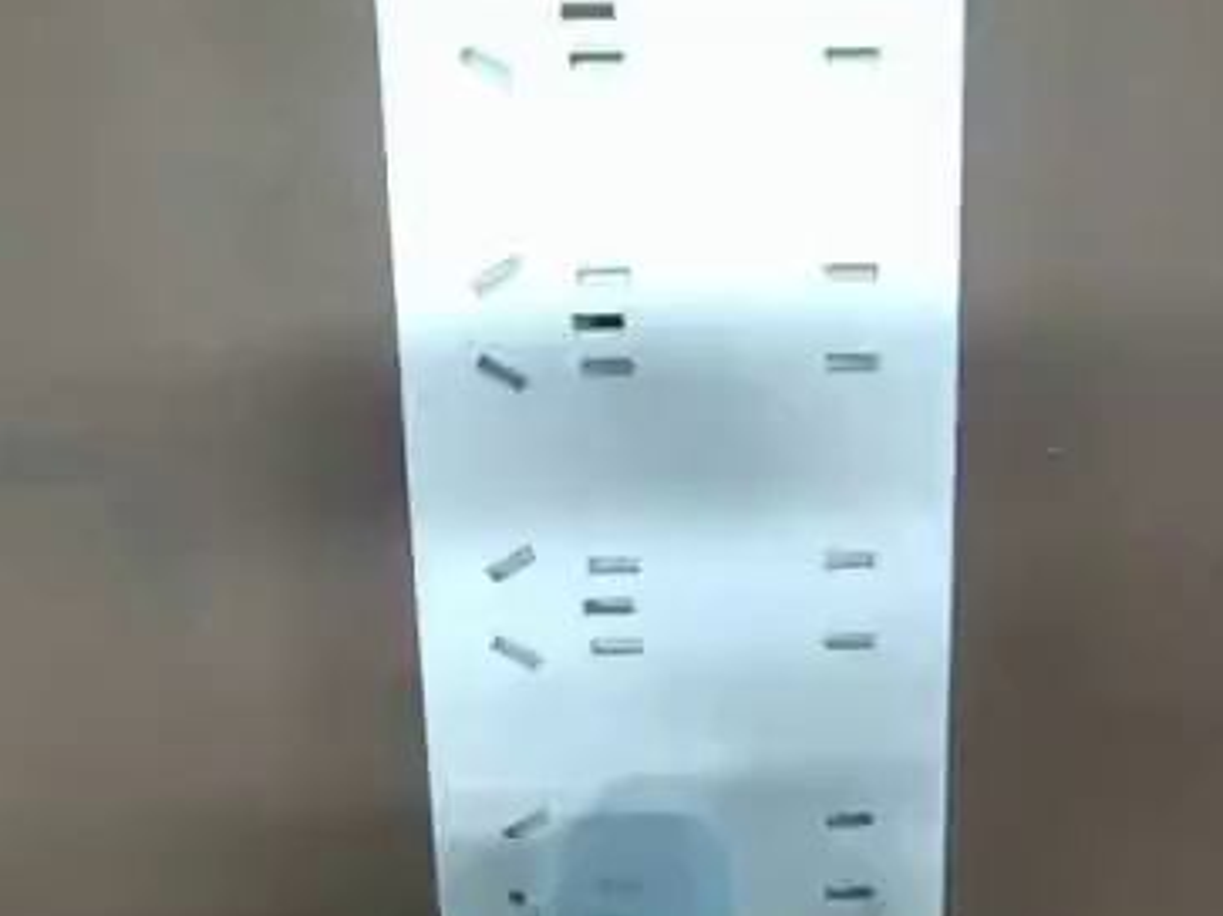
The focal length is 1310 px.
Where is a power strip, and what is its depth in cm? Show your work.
Pixel: (672, 8)
Edges: (402, 377), (955, 377)
Apparent span = 955 - 402 = 553 px
Physical span ≈ 7.8 cm
Distance from the camera = focal length * physical span / apparent span = 1310 * 7.8 / 553 = 18.5 cm
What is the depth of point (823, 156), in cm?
17.7
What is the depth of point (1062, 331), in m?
0.206
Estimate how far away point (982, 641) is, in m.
0.218
